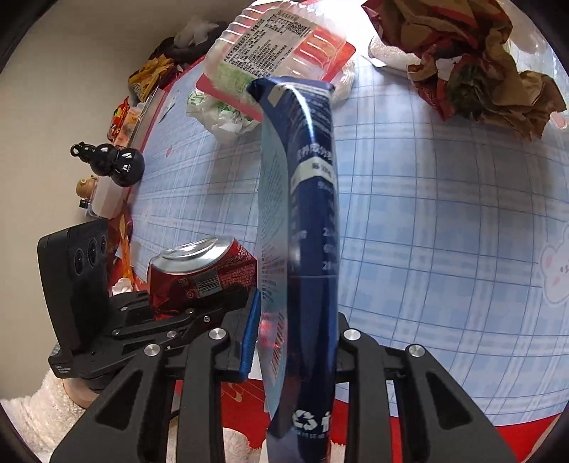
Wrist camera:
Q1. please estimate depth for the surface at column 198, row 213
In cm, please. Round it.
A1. Roughly 28cm.

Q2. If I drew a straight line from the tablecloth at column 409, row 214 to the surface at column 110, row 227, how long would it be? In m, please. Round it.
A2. Roughly 0.77m.

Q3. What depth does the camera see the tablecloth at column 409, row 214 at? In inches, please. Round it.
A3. Roughly 5in.

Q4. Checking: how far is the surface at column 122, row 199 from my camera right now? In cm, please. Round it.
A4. Roughly 53cm.

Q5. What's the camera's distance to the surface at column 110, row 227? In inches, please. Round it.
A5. Roughly 22in.

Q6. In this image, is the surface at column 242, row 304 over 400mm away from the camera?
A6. No.

